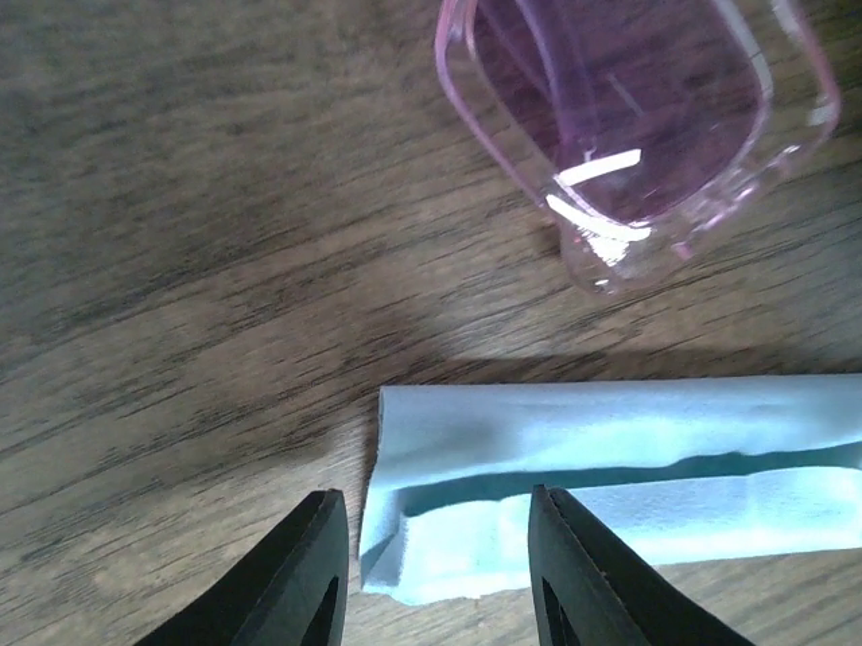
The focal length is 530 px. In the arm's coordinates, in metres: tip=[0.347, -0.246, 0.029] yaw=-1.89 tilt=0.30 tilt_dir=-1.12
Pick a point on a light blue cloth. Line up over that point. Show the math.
Light blue cloth: pixel (702, 470)
Spot straight below the gripper: (425, 483)
Gap right in the image ≈ 0.066 m
Gap up in the image ≈ -0.006 m, ignoring height (the point only appears above the landing spot because of the viewpoint)
Image right, in the arm's axes = (cos(yaw), sin(yaw)) = (cos(-1.89), sin(-1.89)) = (-0.314, -0.949)
Image up, in the arm's axes = (-sin(yaw), cos(yaw)) = (0.949, -0.314)
Move = gap right × image right + gap up × image up = 0.066 × (-0.314, -0.949) + (-0.006) × (0.949, -0.314) = (-0.026, -0.061) m
Target = tip + move = (0.347, -0.246) + (-0.026, -0.061) = (0.321, -0.307) m
Distance to move = √((-0.026)² + (-0.061)²) = 0.066 m
Lined up to begin with (within 0.02 m)? 0.066 ≥ 0.02, so no
